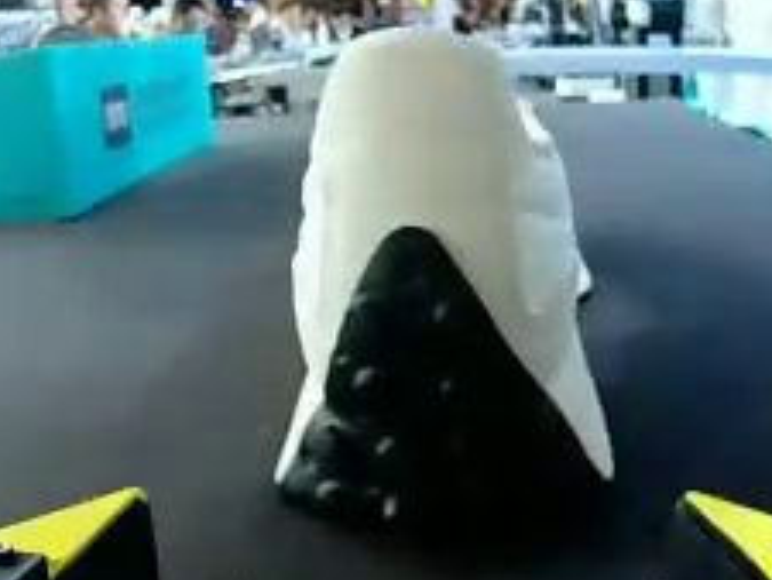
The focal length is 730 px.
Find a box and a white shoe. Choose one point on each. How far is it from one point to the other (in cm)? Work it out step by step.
Box: pixel (22, 135), depth ≈ 52.1 cm
White shoe: pixel (447, 392), depth ≈ 16.2 cm
Gap in the image plane ≈ 34.3 cm
Depth gap = 52.1 - 16.2 = 35.9 cm
Straight-line distance = √(gap in the image plane² + depth gap²) = √(34.3² + 35.9²) = 49.7 cm
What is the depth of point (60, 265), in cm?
42.2
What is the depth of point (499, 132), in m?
0.16
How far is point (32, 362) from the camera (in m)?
0.29
